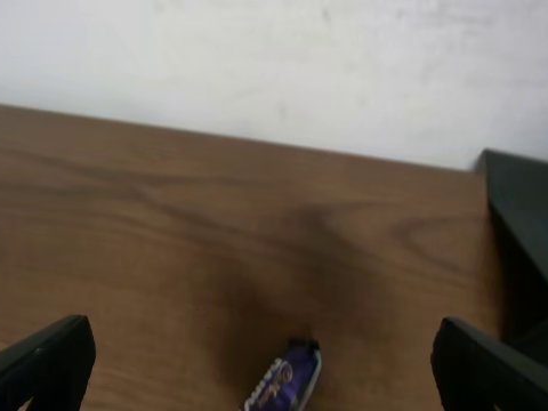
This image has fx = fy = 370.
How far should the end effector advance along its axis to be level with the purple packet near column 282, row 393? Approximately 9.5 cm.
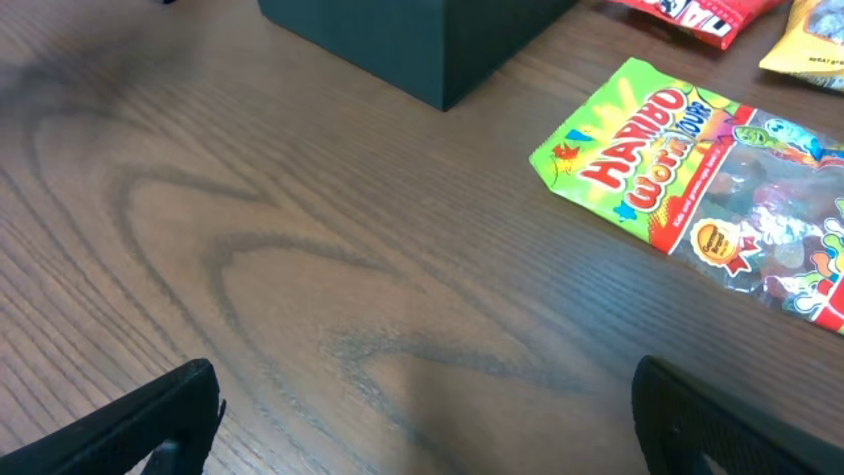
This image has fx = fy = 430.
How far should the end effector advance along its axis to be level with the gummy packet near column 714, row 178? Approximately 15.0 cm.
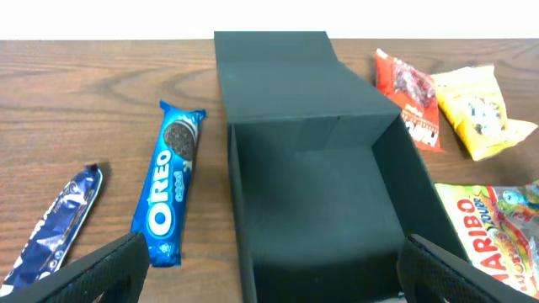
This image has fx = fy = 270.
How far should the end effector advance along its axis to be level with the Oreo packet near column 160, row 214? Approximately 13.8 cm.
